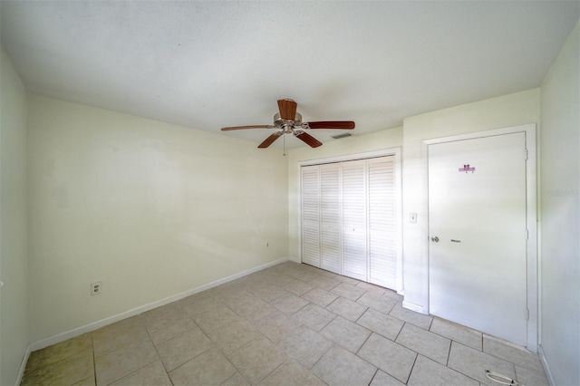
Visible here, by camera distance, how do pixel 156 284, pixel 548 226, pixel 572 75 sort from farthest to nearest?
pixel 156 284 → pixel 548 226 → pixel 572 75

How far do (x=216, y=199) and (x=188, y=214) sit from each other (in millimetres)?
462

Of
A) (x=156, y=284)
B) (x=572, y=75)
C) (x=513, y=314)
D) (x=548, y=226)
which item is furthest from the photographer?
(x=156, y=284)

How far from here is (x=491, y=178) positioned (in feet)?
6.70

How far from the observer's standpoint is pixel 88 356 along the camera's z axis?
1.83m

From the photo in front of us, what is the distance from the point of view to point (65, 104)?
2.05 meters

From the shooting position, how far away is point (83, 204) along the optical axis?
2.14 m

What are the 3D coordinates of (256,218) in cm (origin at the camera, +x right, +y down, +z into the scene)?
(-64, 49, 379)

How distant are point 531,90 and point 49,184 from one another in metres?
4.67

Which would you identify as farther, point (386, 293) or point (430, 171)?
point (386, 293)

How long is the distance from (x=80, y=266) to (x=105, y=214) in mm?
571

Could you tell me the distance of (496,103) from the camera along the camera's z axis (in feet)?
6.61

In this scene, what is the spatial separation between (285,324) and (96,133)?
2.97m

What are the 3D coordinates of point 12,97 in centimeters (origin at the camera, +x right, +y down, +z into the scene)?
(-211, -73, 152)

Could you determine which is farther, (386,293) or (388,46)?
(386,293)

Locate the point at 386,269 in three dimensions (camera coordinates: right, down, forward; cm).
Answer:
(148, 117, 307)

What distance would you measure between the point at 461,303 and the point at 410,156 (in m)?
1.73

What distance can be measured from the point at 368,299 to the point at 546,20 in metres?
2.94

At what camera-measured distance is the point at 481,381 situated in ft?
5.08

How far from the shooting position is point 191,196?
296 centimetres

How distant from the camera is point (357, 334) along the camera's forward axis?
207 cm

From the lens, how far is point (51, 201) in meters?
1.97

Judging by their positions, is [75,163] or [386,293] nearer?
[75,163]
